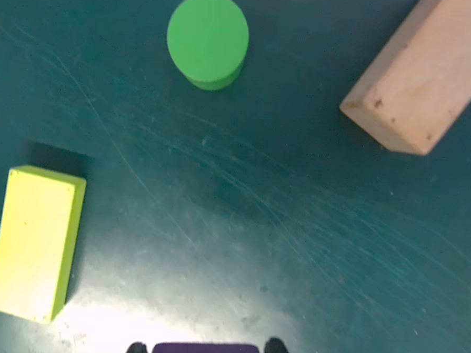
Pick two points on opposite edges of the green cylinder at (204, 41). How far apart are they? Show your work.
Actual span ~ 2.9 cm
Edge pixels: (167, 41), (249, 41)
Span in the image = 249 - 167 = 82 px
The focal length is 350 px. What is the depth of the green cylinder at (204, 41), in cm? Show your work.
Depth = focal length * actual span / span in the image = 350 * 2.9 / 82 = 12.4 cm
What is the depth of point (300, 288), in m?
0.16
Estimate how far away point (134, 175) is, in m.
0.16
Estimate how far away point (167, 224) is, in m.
0.16
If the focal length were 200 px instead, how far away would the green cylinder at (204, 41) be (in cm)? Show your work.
Depth = focal length * actual span / span in the image = 200 * 2.9 / 82 = 7.1 cm
